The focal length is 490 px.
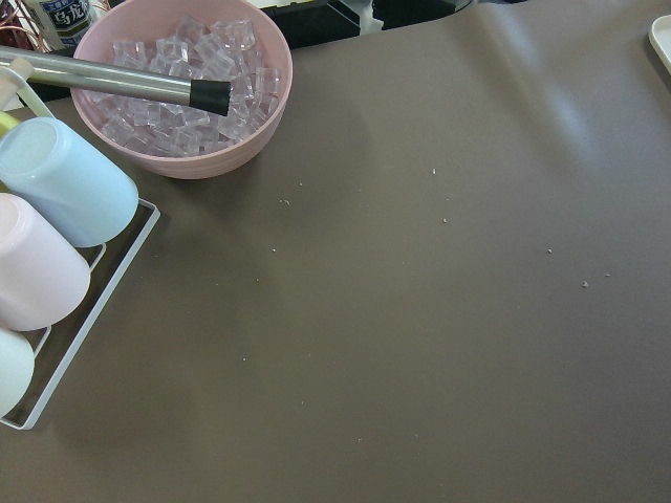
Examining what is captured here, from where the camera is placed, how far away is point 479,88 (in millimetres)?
544

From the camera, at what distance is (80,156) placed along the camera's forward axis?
0.323 m

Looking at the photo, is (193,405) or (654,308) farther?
(654,308)

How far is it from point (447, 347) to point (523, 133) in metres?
0.251

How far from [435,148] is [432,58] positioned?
0.117 m

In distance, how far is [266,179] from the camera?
50.2 cm

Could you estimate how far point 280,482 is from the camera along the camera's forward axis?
0.406m

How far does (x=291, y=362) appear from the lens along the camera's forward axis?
44.1cm

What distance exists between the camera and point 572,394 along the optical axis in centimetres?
44.6

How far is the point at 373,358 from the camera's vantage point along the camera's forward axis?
447 mm

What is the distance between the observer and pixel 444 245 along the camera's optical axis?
48.7 centimetres

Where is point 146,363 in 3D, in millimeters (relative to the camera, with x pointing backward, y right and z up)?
(-433, -168, -97)

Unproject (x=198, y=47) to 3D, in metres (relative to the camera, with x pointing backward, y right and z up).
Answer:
(-0.455, -0.128, 0.193)

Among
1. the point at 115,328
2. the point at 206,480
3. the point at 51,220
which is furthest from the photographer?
the point at 115,328

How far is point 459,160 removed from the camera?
518 millimetres

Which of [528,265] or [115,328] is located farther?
[528,265]

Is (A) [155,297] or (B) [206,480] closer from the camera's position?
(B) [206,480]

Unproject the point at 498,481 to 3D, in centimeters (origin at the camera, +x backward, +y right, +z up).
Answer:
(-41.7, 13.9, -19.5)

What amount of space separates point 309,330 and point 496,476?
8.05 inches

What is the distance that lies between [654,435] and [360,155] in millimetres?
384

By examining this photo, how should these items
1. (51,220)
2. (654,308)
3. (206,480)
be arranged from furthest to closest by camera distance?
(654,308)
(206,480)
(51,220)

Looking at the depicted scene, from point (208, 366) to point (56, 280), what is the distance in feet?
0.513

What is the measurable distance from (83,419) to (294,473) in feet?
0.605
